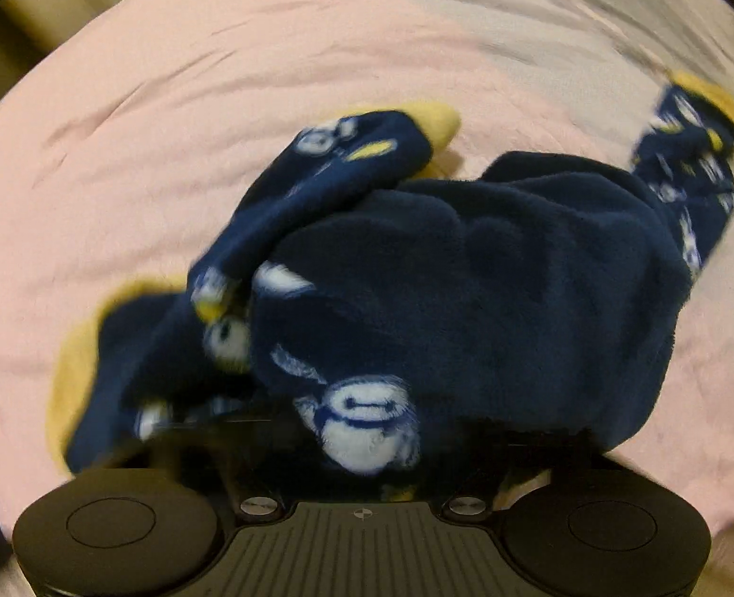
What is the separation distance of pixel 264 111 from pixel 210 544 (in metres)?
0.366

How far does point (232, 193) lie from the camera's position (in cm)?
29.8

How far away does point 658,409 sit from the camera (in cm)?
21.0

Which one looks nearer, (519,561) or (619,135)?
(519,561)

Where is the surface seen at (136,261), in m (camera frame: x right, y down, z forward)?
(-0.226, -0.040, 0.294)

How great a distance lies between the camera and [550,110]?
29.0 centimetres

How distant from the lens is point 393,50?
1.060 ft

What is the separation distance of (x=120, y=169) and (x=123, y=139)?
5.2 centimetres

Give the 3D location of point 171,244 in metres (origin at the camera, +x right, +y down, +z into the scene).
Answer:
(-0.183, -0.054, 0.294)

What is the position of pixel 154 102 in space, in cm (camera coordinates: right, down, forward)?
(-26.9, -25.4, 34.0)

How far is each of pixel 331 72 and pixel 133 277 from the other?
0.953 ft

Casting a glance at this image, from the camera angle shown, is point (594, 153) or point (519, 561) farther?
point (594, 153)

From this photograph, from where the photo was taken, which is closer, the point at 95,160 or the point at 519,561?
the point at 519,561

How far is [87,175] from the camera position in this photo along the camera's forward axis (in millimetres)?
330

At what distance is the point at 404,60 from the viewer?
12.51 inches

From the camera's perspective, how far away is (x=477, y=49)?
0.317 meters

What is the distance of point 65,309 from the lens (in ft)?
0.969

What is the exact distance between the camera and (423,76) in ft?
1.017

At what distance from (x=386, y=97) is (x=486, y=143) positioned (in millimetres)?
106

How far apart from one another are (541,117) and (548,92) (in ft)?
0.151

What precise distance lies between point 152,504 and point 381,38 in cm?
44.5
